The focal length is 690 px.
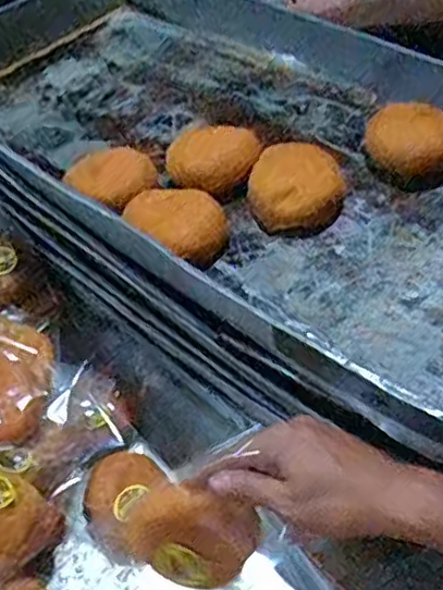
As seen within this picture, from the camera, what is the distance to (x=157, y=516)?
19.51 inches

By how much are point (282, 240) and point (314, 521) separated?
1.061 ft

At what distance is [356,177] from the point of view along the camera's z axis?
719 mm

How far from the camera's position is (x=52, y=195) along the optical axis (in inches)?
28.60

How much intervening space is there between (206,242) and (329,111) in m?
0.257

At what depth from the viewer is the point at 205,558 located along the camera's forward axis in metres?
0.492

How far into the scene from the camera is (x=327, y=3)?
1.076 metres

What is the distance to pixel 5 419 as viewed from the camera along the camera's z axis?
679mm

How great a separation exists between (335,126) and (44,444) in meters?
0.464

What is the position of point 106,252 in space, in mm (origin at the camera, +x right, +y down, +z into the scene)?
(-113, -41, 713)

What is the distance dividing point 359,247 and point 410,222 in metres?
0.060

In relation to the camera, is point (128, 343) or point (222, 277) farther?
point (128, 343)

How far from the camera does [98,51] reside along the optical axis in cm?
103.8

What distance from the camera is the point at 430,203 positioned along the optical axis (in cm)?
68.8

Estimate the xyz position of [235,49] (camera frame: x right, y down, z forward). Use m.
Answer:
(0.022, -0.323, 0.965)

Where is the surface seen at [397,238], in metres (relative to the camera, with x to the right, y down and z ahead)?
(0.170, -0.054, 0.664)

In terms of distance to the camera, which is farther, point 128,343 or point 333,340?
point 128,343

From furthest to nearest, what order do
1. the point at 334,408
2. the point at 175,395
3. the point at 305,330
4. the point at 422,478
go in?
1. the point at 175,395
2. the point at 305,330
3. the point at 334,408
4. the point at 422,478

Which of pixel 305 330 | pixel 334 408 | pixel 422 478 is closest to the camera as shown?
pixel 422 478

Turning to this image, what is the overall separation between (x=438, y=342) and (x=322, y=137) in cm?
30.8

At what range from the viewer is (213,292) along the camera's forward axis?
57.5cm

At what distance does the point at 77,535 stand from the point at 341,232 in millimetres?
409

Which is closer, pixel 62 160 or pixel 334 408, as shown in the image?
pixel 334 408
